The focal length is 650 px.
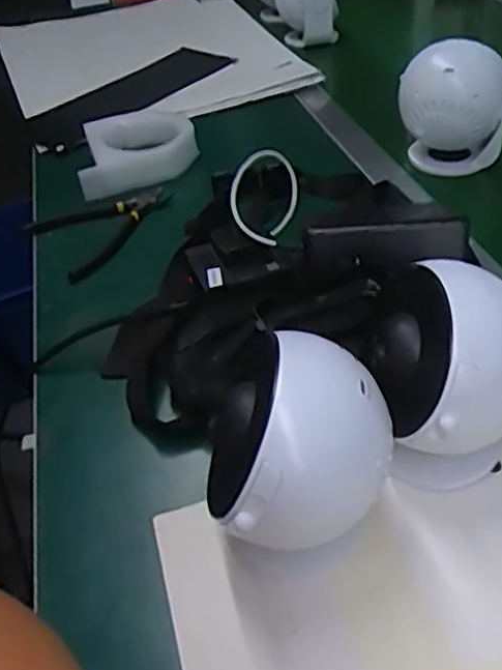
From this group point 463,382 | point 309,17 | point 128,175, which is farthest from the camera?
point 309,17

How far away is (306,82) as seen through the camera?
0.848 meters

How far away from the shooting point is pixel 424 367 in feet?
1.134

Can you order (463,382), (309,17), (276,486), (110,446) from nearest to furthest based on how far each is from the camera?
1. (276,486)
2. (463,382)
3. (110,446)
4. (309,17)

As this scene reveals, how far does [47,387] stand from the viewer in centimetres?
50.8

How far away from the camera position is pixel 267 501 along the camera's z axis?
11.67 inches

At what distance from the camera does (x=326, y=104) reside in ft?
3.269

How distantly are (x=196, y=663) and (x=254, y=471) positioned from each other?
0.112m

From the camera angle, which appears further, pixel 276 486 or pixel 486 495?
pixel 486 495

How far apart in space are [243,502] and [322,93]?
81.9 centimetres

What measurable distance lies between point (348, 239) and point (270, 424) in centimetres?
24.8

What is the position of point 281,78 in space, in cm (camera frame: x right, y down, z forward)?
(4.2, -36.5, 90.1)

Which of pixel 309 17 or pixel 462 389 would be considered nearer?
pixel 462 389

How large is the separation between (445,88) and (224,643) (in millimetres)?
512

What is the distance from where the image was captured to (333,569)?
0.355 meters

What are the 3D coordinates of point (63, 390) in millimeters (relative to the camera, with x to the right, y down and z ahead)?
(-145, 43, 506)

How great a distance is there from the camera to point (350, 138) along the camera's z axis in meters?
0.849

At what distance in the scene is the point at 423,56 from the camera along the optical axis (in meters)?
0.632

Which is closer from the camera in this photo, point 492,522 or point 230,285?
point 492,522

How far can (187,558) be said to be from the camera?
37.5 centimetres

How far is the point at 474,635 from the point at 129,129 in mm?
621

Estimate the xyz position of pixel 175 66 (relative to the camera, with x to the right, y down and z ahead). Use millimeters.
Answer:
(-120, -424, 1005)

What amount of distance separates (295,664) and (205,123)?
2.177ft
